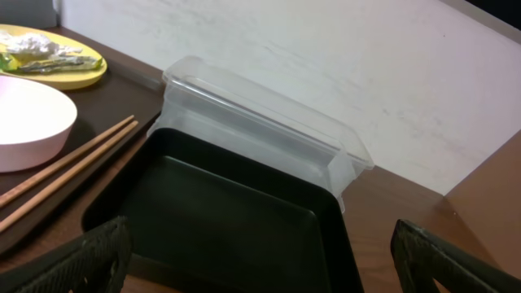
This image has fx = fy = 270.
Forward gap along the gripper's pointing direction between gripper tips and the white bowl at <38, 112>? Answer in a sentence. Along the tool axis, the white bowl sits beyond the tool tip by 0.217 metres.
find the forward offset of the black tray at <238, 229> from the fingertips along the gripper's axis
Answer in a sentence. Counting only the direction the gripper points, the black tray at <238, 229> is ahead of the jaw tips by 0.172 metres.
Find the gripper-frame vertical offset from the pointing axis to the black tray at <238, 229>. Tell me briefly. It's 0.150 metres down in the gripper's frame.
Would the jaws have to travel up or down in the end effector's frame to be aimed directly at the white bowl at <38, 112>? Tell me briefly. It's down in the gripper's frame.
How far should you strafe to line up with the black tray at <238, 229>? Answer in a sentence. The TCP must translate sideways to align with the black tray at <238, 229>, by 0.025 metres to the left.
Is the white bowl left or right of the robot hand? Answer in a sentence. In this image, the white bowl sits on the gripper's left.
